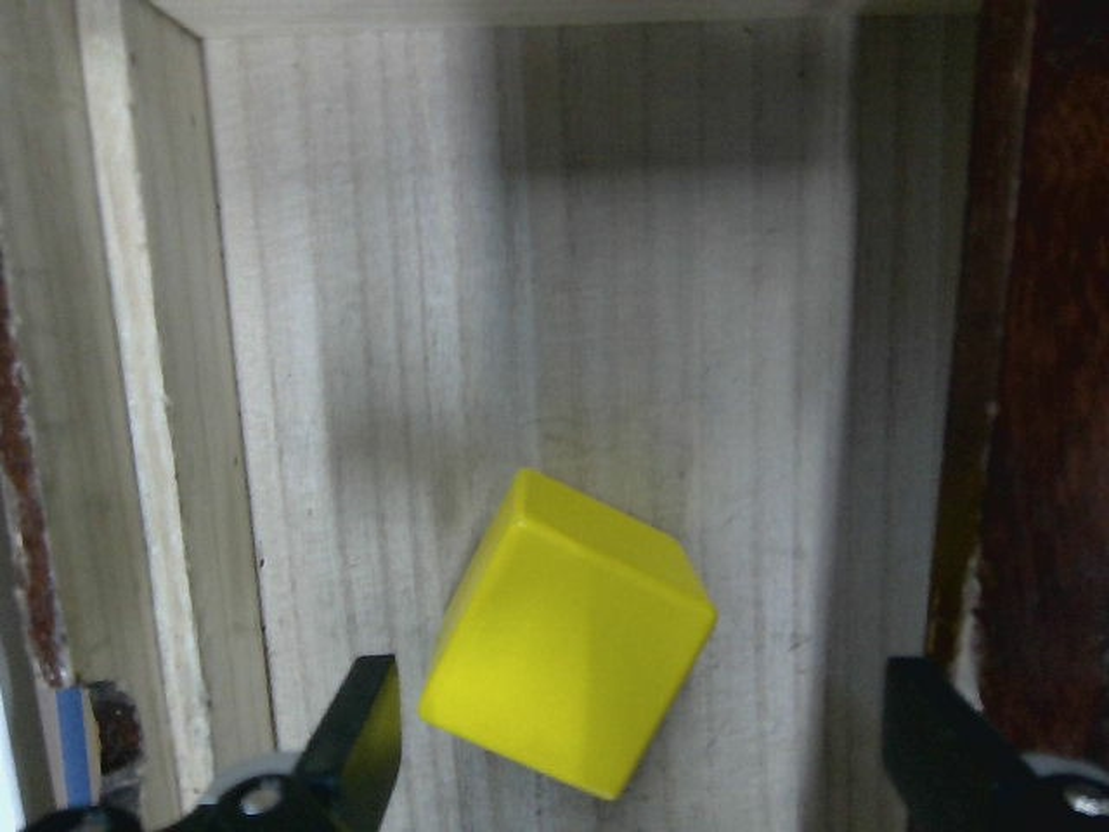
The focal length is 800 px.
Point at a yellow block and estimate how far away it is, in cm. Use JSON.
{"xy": [579, 623], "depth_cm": 16.8}
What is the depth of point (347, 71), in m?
0.194
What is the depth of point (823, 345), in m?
0.209
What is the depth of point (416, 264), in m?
0.202
